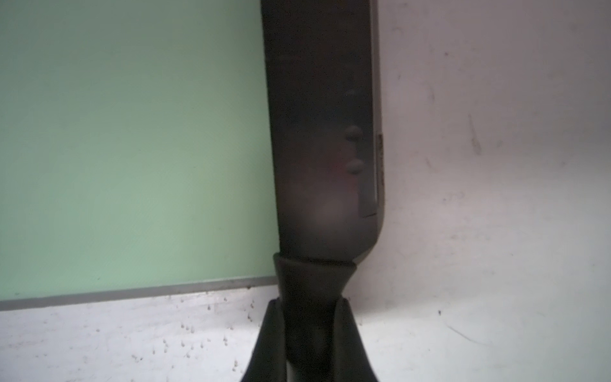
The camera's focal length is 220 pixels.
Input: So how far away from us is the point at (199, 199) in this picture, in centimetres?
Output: Close to 9.6 cm.
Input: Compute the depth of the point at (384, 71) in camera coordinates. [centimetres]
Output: The point at (384, 71) sits about 9.3 cm away.
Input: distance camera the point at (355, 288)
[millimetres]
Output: It's about 109 mm away.
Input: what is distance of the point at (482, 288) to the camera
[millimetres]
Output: It's 110 mm away.
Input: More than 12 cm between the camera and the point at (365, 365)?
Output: no
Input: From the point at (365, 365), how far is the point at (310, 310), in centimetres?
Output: The distance is about 2.4 cm.
